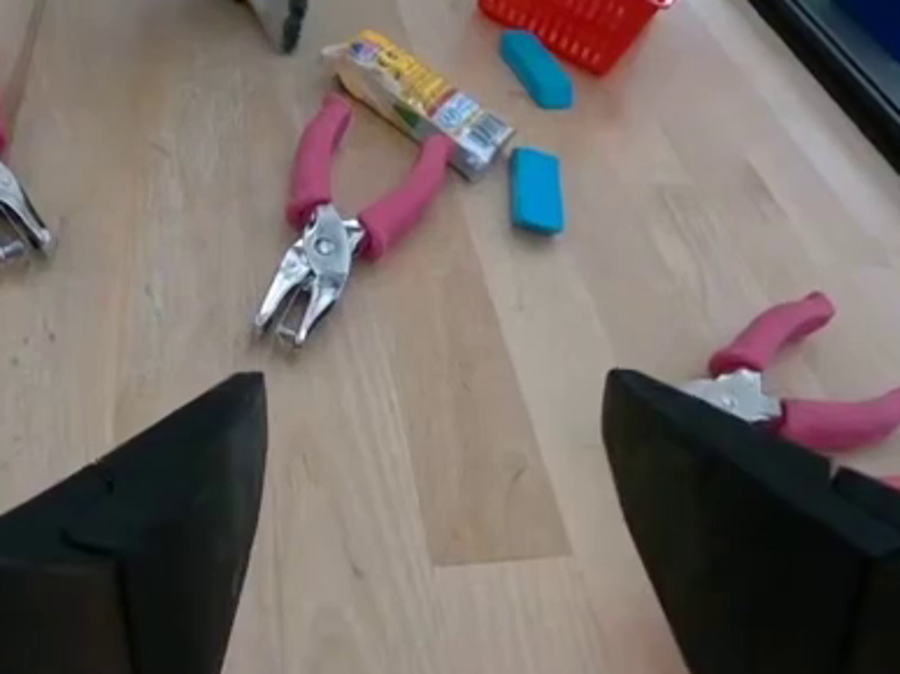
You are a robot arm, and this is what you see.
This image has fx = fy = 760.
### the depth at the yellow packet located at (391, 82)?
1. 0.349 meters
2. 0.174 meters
1.

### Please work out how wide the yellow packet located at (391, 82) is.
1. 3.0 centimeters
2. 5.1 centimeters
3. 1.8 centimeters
1.

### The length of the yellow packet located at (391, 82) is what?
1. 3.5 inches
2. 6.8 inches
1.

